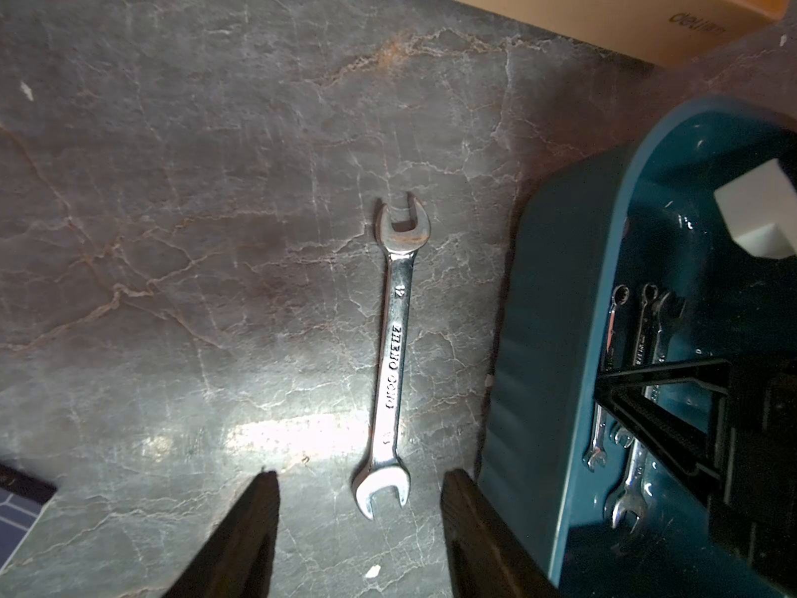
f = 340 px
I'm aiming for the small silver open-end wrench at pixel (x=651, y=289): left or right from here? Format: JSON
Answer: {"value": "right"}
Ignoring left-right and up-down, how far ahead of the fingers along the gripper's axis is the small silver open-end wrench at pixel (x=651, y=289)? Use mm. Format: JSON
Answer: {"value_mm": 124}
